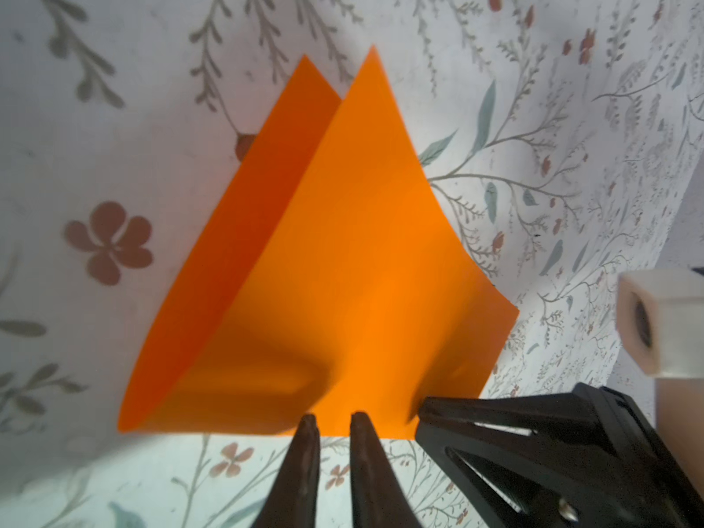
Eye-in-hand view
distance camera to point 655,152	31 centimetres
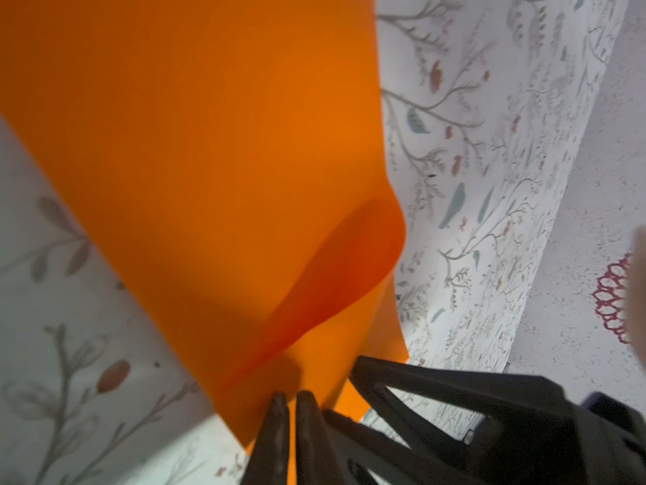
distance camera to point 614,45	45 centimetres
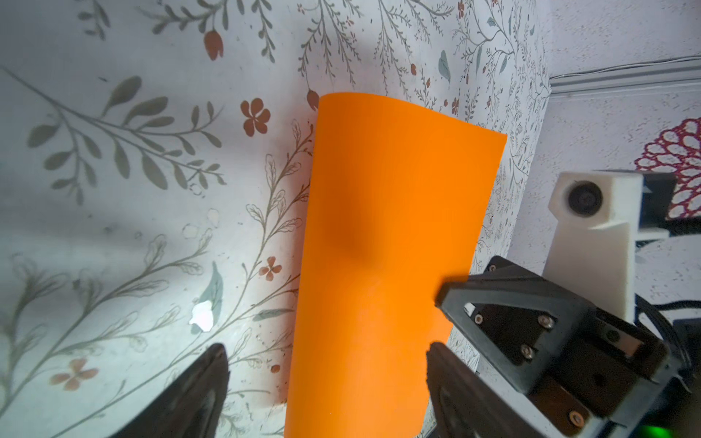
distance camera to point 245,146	12 centimetres
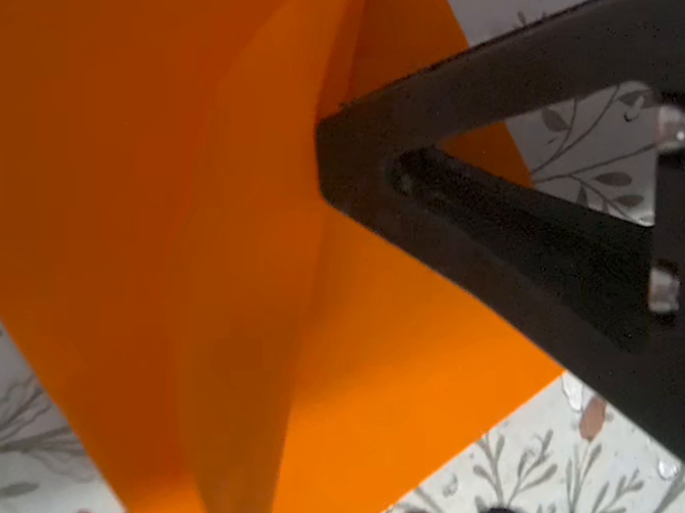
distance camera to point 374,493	15 centimetres
